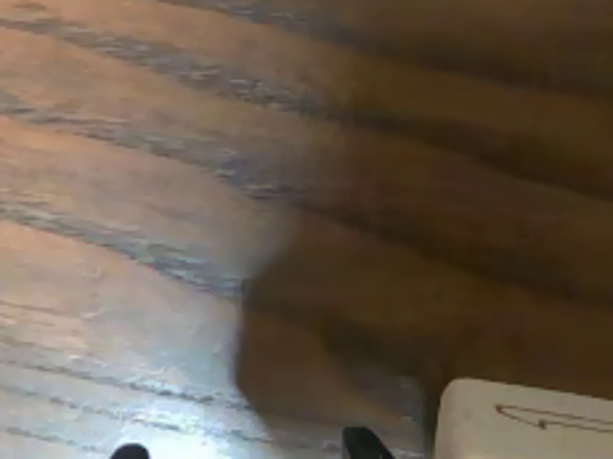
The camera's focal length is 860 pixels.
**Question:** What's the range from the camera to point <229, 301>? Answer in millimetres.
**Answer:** 118 millimetres.

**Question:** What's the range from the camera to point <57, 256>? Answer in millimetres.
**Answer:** 121 millimetres.

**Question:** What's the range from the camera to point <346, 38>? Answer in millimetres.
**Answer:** 113 millimetres.

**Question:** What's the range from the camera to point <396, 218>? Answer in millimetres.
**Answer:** 115 millimetres.

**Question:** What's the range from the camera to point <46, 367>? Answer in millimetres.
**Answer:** 123 millimetres.

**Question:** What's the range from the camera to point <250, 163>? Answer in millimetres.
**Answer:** 116 millimetres.

